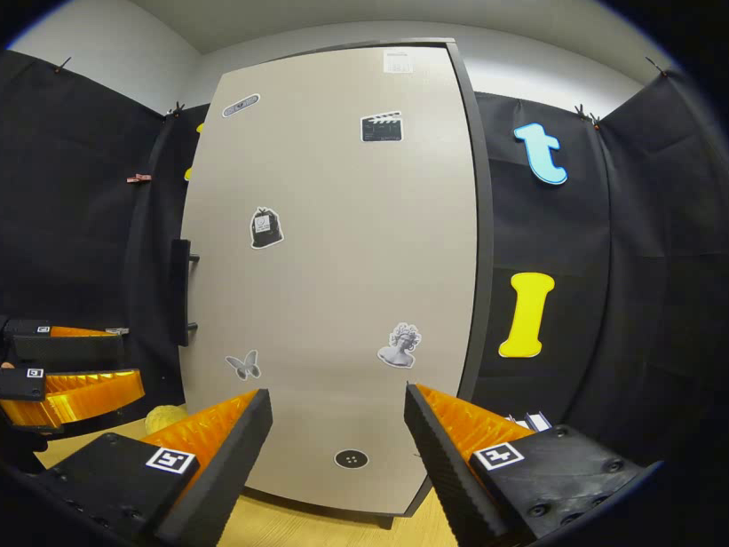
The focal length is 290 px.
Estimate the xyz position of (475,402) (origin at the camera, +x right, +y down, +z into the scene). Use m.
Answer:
(0.323, 0.412, 0.689)

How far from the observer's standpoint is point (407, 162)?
9.36 inches

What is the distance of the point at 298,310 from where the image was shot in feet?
0.87

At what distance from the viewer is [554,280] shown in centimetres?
66.2

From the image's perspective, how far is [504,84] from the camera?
781 millimetres

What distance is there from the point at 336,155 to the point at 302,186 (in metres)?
0.05

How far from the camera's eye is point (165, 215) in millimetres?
842

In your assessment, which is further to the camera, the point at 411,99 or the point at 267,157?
the point at 267,157

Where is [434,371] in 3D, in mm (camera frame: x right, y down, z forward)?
(62, 95, 227)

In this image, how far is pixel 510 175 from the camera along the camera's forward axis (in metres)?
0.71

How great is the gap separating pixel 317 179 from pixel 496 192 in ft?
2.07

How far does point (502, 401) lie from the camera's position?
0.67 metres

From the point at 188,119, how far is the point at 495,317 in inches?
54.46

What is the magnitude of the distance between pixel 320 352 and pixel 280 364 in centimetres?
5.0

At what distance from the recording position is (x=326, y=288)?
25.9cm

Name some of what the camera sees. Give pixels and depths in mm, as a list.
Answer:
- small label [398, 62]: 243 mm
- bag [265, 228]: 280 mm
- clapperboard [381, 127]: 247 mm
- butterfly [243, 365]: 281 mm
- bust [401, 344]: 237 mm
- cabinet door [330, 273]: 259 mm

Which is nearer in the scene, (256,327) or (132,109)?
(256,327)

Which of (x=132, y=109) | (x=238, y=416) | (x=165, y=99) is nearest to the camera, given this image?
(x=238, y=416)
